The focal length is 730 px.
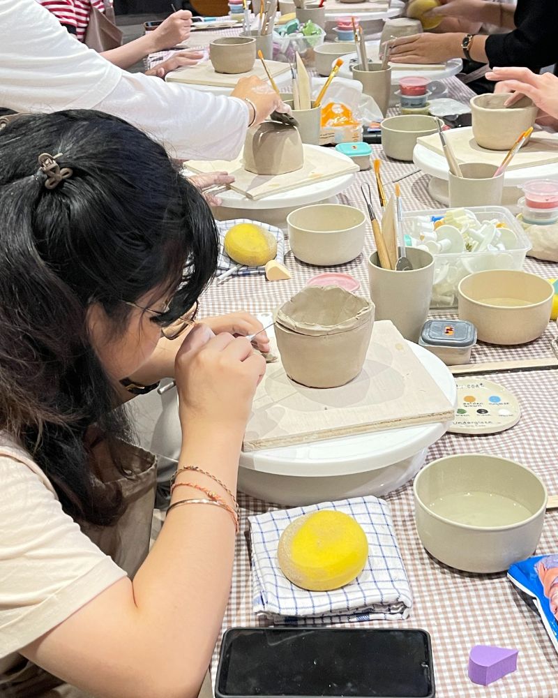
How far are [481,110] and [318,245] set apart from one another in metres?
0.55

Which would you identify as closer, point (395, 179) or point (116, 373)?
point (116, 373)

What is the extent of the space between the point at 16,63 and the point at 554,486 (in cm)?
119

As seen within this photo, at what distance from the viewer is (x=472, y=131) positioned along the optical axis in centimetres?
171

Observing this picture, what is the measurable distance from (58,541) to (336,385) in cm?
41

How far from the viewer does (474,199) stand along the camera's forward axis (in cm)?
139

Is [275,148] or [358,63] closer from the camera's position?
[275,148]

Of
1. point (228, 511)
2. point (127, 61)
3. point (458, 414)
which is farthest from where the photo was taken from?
point (127, 61)

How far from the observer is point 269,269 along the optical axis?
4.44 feet

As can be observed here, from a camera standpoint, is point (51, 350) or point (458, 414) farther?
point (458, 414)

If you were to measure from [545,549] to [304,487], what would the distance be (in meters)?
0.26

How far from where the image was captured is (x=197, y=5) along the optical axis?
19.1 feet

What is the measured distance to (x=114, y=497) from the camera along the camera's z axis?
0.80m

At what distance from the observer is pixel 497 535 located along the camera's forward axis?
2.29ft

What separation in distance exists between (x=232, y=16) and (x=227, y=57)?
54.5 inches

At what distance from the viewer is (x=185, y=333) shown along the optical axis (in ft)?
3.50

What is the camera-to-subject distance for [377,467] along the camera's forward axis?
82 cm

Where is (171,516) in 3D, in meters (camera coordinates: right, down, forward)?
(-0.11, 0.16, 0.72)

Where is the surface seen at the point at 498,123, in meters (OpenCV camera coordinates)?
(0.48, -0.49, 1.60)

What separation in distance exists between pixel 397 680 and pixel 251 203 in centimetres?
107

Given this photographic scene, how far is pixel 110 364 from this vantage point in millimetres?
735

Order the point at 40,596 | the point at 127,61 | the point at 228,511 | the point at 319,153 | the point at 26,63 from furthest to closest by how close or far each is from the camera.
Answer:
the point at 127,61, the point at 319,153, the point at 26,63, the point at 228,511, the point at 40,596

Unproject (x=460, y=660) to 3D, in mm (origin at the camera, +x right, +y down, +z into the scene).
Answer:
(160, 274, 646)
